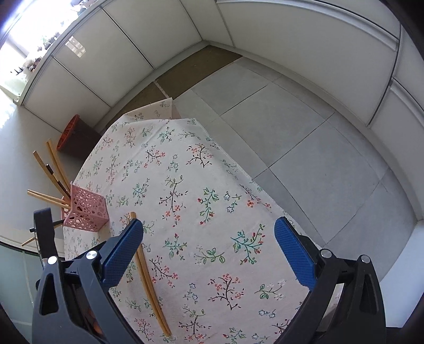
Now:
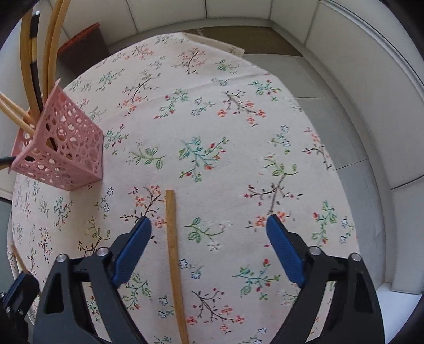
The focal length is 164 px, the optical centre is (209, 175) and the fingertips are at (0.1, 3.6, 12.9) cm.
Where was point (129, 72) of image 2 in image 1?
[105, 158]
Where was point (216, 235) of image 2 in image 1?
[151, 227]
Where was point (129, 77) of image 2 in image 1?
[106, 161]
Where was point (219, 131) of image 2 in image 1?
[145, 176]
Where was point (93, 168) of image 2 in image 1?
[102, 215]
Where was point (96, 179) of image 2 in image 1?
[106, 220]
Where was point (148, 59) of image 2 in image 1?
[111, 146]
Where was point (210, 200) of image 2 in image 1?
[146, 211]
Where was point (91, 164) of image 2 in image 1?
[101, 213]
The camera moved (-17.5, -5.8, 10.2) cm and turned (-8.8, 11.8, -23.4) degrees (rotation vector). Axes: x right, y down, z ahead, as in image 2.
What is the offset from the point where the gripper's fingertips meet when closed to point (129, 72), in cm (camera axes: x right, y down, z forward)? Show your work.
In image 1: (105, 158)
Lens distortion: too large to triangulate
Estimated depth ~ 20.1 cm
Right of the camera ~ -12.7 cm
Down from the camera ~ -16.5 cm
From the fingertips = (right, down, depth) - fingertips = (-12.7, -16.5, 20.1) - (0.1, 3.6, 12.9) = (-12.8, -20.1, 7.2) cm
If I closed now, would that point be between the fingertips? no
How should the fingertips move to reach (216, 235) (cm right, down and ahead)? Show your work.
In image 1: (151, 227)
Lens distortion: too large to triangulate
Estimated depth ~ 13.6 cm
Right of the camera ~ 0.6 cm
Down from the camera ~ 5.3 cm
From the fingertips = (right, down, depth) - fingertips = (0.6, 5.3, 13.6) - (0.1, 3.6, 12.9) = (0.5, 1.7, 0.7) cm
If I closed now, would that point be between the fingertips? maybe
